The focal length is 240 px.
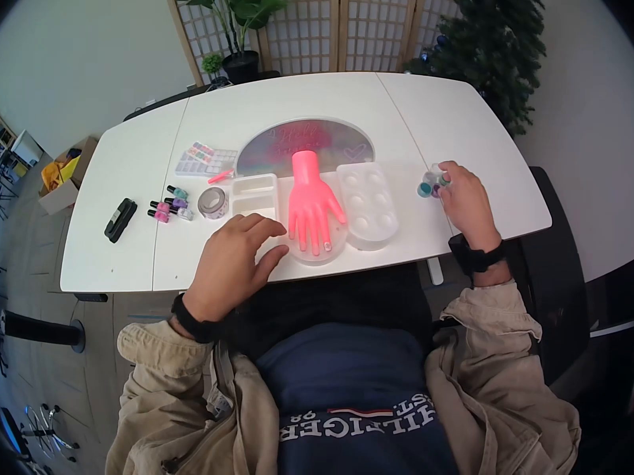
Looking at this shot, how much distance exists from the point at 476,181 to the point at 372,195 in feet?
0.61

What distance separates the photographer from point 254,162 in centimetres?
40.2

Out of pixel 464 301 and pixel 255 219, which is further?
pixel 464 301

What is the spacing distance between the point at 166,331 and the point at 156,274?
22.1cm

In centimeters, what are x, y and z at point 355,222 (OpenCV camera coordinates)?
(6.4, -2.4, 40.2)

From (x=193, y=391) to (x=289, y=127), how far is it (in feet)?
1.38

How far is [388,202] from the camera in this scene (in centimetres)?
41.4

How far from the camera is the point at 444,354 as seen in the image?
40.6cm

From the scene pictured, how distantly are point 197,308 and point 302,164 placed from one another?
0.28 m

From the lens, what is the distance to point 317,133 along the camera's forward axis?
1.180 ft

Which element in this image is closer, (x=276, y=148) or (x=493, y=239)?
(x=493, y=239)

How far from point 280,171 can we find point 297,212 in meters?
0.10

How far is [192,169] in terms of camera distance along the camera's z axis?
49.0cm

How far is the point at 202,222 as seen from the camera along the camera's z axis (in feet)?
1.46

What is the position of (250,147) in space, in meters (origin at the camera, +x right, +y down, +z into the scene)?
(-0.106, -0.144, 0.361)

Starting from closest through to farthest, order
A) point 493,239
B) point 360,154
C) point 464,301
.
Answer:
1. point 493,239
2. point 464,301
3. point 360,154

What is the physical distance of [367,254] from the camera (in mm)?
416

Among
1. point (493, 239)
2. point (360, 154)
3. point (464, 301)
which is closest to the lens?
point (493, 239)

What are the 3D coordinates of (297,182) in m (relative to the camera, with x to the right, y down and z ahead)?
(-0.032, -0.091, 0.394)

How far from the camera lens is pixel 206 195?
441 millimetres

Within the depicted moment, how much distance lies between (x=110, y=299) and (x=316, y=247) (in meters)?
1.54

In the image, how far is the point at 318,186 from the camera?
390mm
